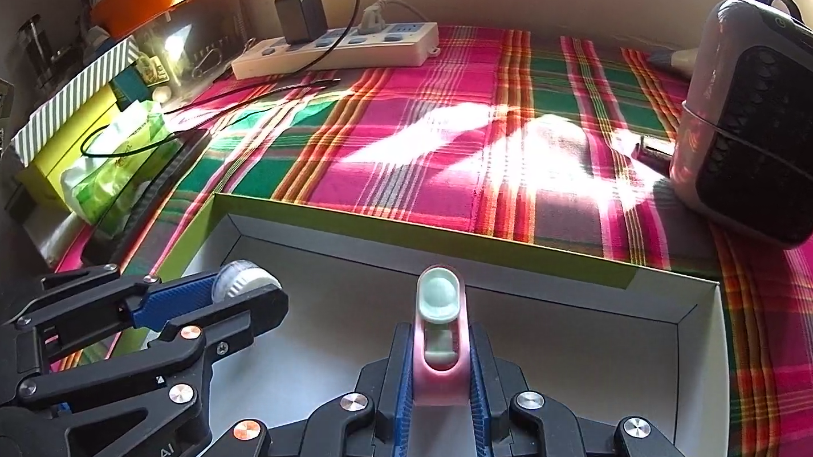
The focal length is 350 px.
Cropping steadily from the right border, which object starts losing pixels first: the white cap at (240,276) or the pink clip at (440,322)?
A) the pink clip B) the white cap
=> A
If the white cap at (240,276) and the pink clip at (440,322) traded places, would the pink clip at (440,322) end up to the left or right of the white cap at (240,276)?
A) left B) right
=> A
